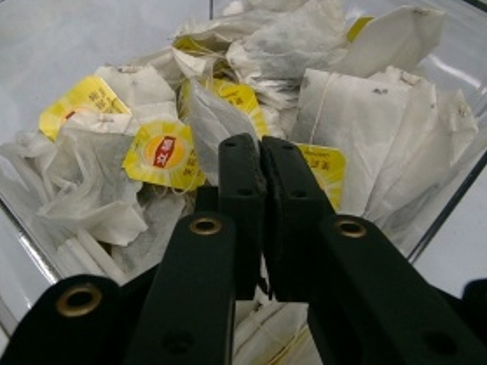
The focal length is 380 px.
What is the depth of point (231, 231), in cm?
7.0
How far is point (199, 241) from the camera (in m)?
0.067
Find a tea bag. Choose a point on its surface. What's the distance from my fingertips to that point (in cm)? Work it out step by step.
Where the fingertips would meet: pixel (254, 177), depth ~ 11.2 cm
Tea bag: pixel (351, 107), depth ~ 14.2 cm
Forward = object depth - fingertip depth = 14.2 - 11.2 = 3.0 cm
Right of the fingertips ~ 3.9 cm
Down from the fingertips ~ -2.4 cm
Distance = sqrt(forward**2 + right**2 + down**2) = sqrt(3.0**2 + 3.9**2 + (-2.4)**2) = 5.5 cm
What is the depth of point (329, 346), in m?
0.069
